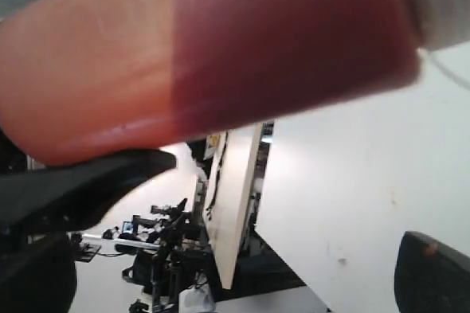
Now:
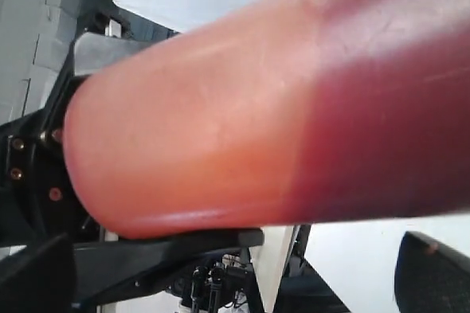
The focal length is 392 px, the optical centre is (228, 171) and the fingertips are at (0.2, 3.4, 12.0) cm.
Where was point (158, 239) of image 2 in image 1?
[79, 163]
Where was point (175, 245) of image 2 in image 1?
[94, 167]
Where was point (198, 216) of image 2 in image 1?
[110, 134]
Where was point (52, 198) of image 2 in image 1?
out of view
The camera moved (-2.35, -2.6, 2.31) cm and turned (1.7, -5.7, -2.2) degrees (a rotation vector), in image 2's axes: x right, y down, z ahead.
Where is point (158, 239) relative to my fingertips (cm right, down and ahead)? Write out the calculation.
Match in image 1: (79, 163)
Lens distortion: small
With the camera's turn undone = (79, 163) rotated by (-1.7, 5.7, 2.2) degrees = (122, 170)
Disparity in y = 170 − 239 = -69 px
Pixels from centre = 170 − 171 = -1 px
Depth = (focal length × move down − pixels from centre × move ahead) ÷ disparity = (392 × (-2.6) − (-1) × 2.31) ÷ (-69) = (-1019.2 − (-2.31)) ÷ (-69) = -1016.89 ÷ (-69) = 14.7 cm
Right of the camera = (x − centre x) × depth ÷ focal length = (158 − 228) × 14.7 ÷ 392 = -2.6 cm
Down from the camera = (y − centre y) × depth ÷ focal length = (239 − 171) × 14.7 ÷ 392 = 2.5 cm
Offset = (right, down, depth) − fingertips = (-2.6, 2.5, 14.7) − (0.2, 3.4, 12.0) = (-2.8, -0.9, 2.7) cm
Would the fingertips close on that exact spot? no
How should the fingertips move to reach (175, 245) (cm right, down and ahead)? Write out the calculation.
Match in image 1: (94, 167)
Lens distortion: small
With the camera's turn undone = (94, 167) rotated by (-1.7, 5.7, 2.2) degrees = (136, 174)
Disparity in y = 174 − 245 = -71 px
Pixels from centre = 174 − 171 = 3 px
Depth = (focal length × move down − pixels from centre × move ahead) ÷ disparity = (392 × (-2.6) − 3 × 2.31) ÷ (-71) = (-1019.2 − 6.93) ÷ (-71) = -1026.13 ÷ (-71) = 14.5 cm
Right of the camera = (x − centre x) × depth ÷ focal length = (175 − 228) × 14.5 ÷ 392 = -2.0 cm
Down from the camera = (y − centre y) × depth ÷ focal length = (245 − 171) × 14.5 ÷ 392 = 2.7 cm
Offset = (right, down, depth) − fingertips = (-2.0, 2.7, 14.5) − (0.2, 3.4, 12.0) = (-2.2, -0.7, 2.5) cm
Would the fingertips close on that exact spot? no
